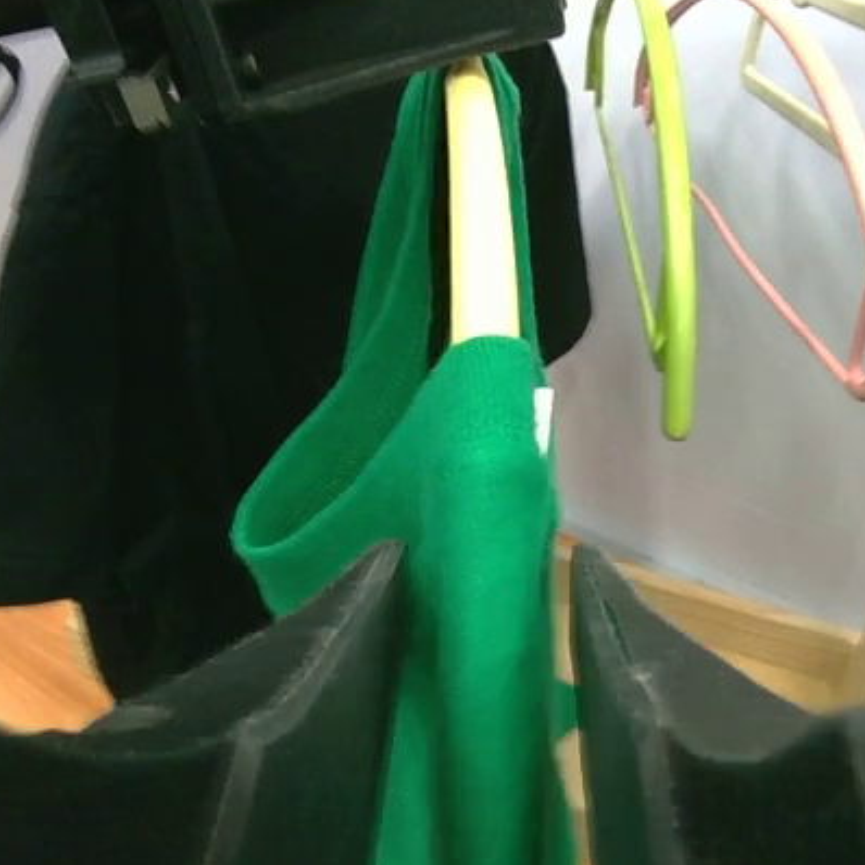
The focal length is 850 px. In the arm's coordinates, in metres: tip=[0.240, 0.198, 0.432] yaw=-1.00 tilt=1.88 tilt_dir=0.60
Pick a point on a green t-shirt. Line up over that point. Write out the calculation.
Green t-shirt: pixel (427, 457)
Going straight down, the gripper lands at: (487, 564)
Offset right in the picture ~ -0.011 m
Offset up in the picture ~ 0.002 m
Picture right, in the arm's axes = (cos(yaw), sin(yaw)) = (cos(-1.00), sin(-1.00)) = (0.540, -0.841)
Picture up, in the arm's axes = (-sin(yaw), cos(yaw)) = (0.841, 0.540)
Move = offset right * picture right + offset up * picture up = -0.011 * (0.540, -0.841) + 0.002 * (0.841, 0.540) = (-0.004, 0.010) m
New position = tip + move = (0.240, 0.198) + (-0.004, 0.010) = (0.236, 0.208) m
Distance to move = sqrt((-0.004)**2 + 0.010**2) = 0.011 m
Lined up before moving (within 0.02 m)? 0.011 < 0.02, so yes
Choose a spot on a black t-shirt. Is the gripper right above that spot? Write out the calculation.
Black t-shirt: pixel (179, 264)
Going straight down, the gripper lands at: (487, 564)
Offset right in the picture ~ -0.137 m
Offset up in the picture ~ 0.236 m
Picture right, in the arm's axes = (cos(yaw), sin(yaw)) = (cos(-1.00), sin(-1.00)) = (0.540, -0.841)
Picture up, in the arm's axes = (-sin(yaw), cos(yaw)) = (0.841, 0.540)
Move = offset right * picture right + offset up * picture up = -0.137 * (0.540, -0.841) + 0.236 * (0.841, 0.540) = (0.124, 0.243) m
New position = tip + move = (0.240, 0.198) + (0.124, 0.243) = (0.364, 0.441) m
Distance to move = sqrt(0.124**2 + 0.243**2) = 0.273 m
Lined up (within 0.02 m)? 0.273 >= 0.02, so no
